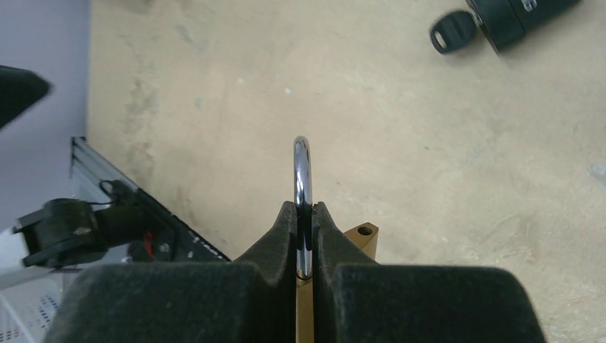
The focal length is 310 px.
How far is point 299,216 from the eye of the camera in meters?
0.121

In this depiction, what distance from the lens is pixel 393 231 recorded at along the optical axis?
0.277 m

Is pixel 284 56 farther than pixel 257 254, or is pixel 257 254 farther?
pixel 284 56

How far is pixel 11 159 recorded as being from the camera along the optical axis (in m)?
0.585

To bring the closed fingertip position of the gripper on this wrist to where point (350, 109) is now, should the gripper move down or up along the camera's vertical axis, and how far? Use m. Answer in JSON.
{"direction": "up", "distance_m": 0.077}

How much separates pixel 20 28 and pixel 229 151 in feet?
1.516

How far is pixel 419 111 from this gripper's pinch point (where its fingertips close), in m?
0.152

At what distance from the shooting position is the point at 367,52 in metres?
0.269

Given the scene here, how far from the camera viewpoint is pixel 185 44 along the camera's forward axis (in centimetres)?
40.9

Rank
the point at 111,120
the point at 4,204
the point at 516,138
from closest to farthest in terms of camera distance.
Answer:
1. the point at 516,138
2. the point at 111,120
3. the point at 4,204

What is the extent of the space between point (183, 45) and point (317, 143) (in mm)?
249

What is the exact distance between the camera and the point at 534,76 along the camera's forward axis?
206mm

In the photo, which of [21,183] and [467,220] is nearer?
[467,220]

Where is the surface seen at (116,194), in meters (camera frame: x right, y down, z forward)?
(-0.340, 0.031, 0.545)

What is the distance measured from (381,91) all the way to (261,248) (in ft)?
0.702

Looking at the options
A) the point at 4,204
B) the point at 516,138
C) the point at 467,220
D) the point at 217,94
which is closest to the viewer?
the point at 516,138

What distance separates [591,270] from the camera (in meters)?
0.201

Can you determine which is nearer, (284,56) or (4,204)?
(284,56)

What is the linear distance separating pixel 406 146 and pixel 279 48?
16.9 centimetres

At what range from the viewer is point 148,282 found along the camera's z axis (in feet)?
0.109

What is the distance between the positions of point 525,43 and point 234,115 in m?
0.288

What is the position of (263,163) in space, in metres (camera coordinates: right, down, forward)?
(-0.052, -0.014, 0.356)

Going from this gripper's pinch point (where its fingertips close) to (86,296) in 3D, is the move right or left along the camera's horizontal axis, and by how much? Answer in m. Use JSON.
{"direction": "left", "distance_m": 0.022}

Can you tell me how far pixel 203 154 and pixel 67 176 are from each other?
46.9cm

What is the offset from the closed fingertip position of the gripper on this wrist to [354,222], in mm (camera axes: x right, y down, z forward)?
(45, 29, 149)

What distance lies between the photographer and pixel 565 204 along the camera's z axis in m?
0.204

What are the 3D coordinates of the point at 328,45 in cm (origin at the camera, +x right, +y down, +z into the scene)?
(1.8, -12.3, 29.0)
